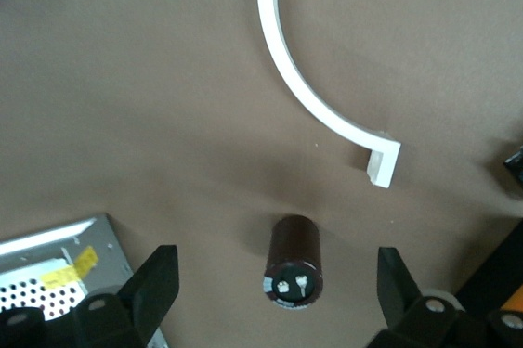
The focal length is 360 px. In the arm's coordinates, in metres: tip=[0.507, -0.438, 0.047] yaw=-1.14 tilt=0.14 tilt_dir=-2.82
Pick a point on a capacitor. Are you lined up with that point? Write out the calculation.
Capacitor: at (295, 264)
Where the gripper would land: (281, 240)
Error right in the image ≈ 0.008 m
Error up in the image ≈ -0.005 m
Image right, in the arm's axes = (cos(yaw), sin(yaw)) = (cos(-1.14), sin(-1.14)) = (0.418, -0.909)
Image up, in the arm's axes = (-sin(yaw), cos(yaw)) = (0.909, 0.418)
Move = error right * image right + error up * image up = 0.008 * (0.418, -0.909) + (-0.005) * (0.909, 0.418) = (-0.001, -0.009) m
Target = tip + move = (0.507, -0.438) + (-0.001, -0.009) = (0.506, -0.447) m
Distance to move = sqrt((-0.001)^2 + (-0.009)^2) = 0.009 m
Lined up (within 0.02 m)? 0.009 < 0.02, so yes
